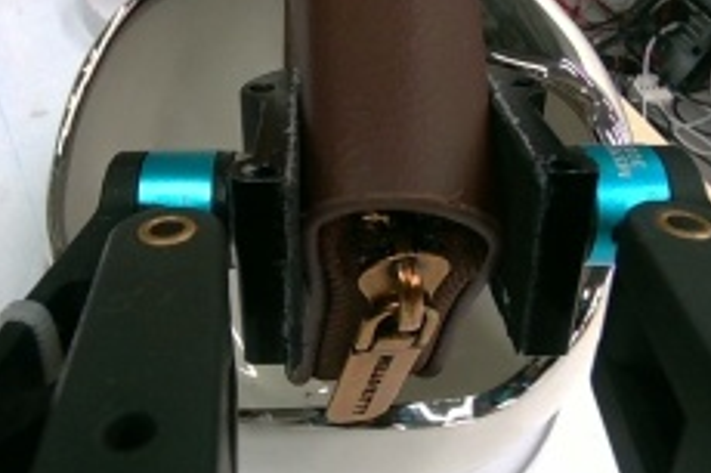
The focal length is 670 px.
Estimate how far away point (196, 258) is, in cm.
7.0
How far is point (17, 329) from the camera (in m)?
0.068
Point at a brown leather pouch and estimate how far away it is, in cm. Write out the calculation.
Pixel: (384, 41)
Edge pixels: (301, 107), (487, 105)
Span in pixels = √((487 - 301)² + (107 - 105)²) = 186 px
Real span ≈ 2.7 cm
Distance from the camera = focal length · real span / span in pixels = 670 · 2.7 / 186 = 9.7 cm
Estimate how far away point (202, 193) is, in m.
0.087
